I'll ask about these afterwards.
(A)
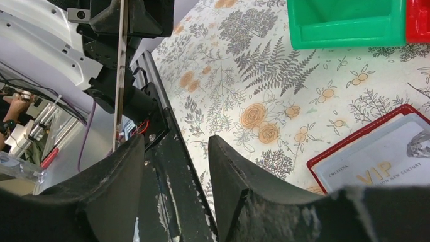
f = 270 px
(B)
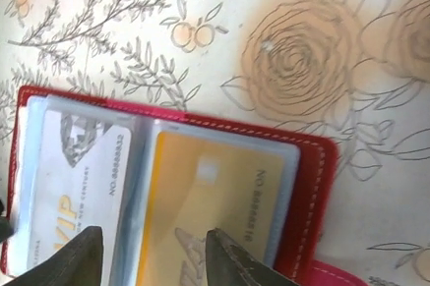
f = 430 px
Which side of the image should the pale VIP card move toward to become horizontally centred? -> right
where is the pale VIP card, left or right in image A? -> right
